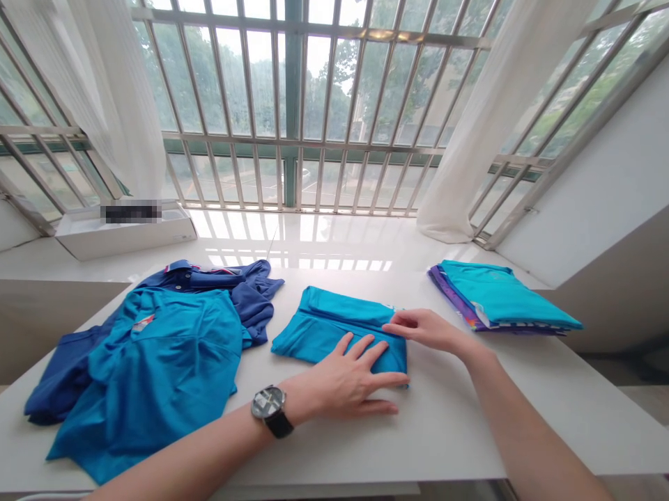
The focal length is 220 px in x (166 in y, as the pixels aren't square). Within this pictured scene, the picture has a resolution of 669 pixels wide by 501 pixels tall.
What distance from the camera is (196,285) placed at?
461 mm

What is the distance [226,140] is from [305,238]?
739 millimetres

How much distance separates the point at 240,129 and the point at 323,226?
0.70m

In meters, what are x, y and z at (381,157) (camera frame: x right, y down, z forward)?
(0.209, -0.565, 1.003)

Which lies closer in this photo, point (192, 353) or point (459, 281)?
point (192, 353)

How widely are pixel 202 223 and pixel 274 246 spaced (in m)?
0.46

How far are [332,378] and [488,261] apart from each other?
3.060 feet

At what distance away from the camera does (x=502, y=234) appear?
91.4cm

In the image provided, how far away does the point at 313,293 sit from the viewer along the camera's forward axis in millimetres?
481

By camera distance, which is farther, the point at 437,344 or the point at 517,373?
the point at 517,373

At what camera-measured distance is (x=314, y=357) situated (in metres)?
0.36

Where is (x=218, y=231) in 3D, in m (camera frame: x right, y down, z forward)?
(-0.712, -0.157, 1.259)

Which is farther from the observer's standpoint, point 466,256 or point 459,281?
point 466,256

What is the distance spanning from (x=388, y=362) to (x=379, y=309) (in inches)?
5.08

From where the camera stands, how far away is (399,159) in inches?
39.99

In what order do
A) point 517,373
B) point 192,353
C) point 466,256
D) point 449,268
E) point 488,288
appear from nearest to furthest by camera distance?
point 192,353 < point 517,373 < point 488,288 < point 449,268 < point 466,256

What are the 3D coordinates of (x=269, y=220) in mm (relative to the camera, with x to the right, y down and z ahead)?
(-377, -232, 1203)

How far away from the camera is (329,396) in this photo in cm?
26.7

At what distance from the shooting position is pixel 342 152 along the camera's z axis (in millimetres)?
969

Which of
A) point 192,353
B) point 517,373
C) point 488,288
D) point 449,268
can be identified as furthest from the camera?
point 449,268

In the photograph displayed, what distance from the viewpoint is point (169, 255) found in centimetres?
77.0

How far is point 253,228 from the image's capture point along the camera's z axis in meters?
1.25

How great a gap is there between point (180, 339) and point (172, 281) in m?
0.22
